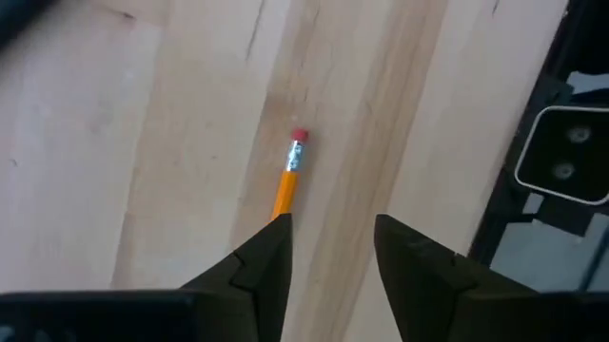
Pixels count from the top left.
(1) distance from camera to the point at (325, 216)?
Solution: The distance between the lens and the point at (325, 216) is 0.147 metres.
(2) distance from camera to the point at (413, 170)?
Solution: The distance between the lens and the point at (413, 170) is 0.153 metres.
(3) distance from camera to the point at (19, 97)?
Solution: The distance between the lens and the point at (19, 97) is 0.107 metres.
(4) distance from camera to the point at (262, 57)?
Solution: The distance between the lens and the point at (262, 57) is 0.124 metres.
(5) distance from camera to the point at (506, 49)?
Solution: The distance between the lens and the point at (506, 49) is 0.151 metres.
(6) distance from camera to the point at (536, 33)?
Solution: The distance between the lens and the point at (536, 33) is 0.153 metres.
